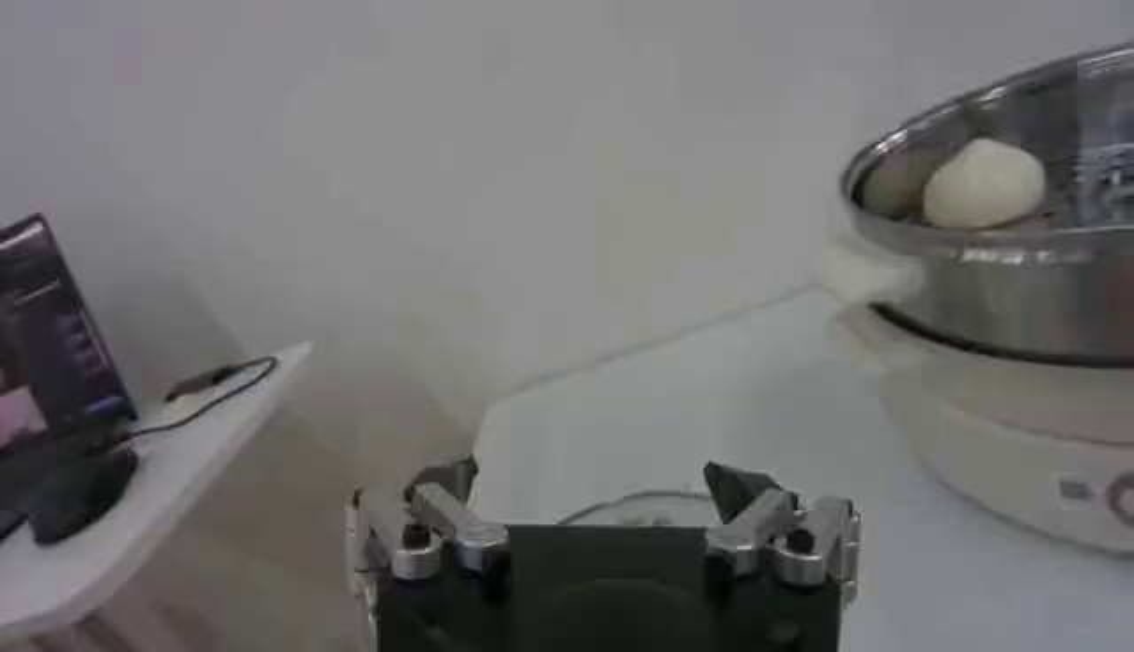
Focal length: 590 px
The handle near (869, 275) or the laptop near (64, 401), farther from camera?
the laptop
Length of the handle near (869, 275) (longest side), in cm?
6.1 cm
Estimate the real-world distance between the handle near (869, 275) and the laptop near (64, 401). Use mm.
876 mm
